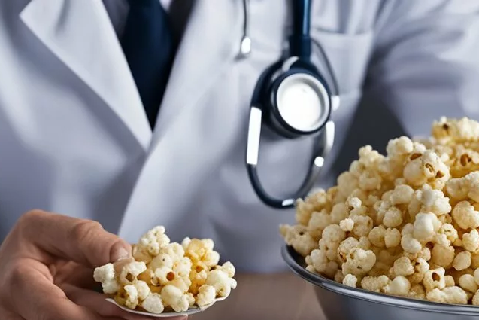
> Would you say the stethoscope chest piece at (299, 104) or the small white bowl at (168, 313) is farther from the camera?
The stethoscope chest piece.
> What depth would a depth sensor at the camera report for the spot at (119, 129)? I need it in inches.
46.3 in.
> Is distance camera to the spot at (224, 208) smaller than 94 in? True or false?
True.
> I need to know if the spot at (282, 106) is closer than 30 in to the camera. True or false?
False.
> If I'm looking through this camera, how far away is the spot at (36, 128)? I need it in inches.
46.7 in.
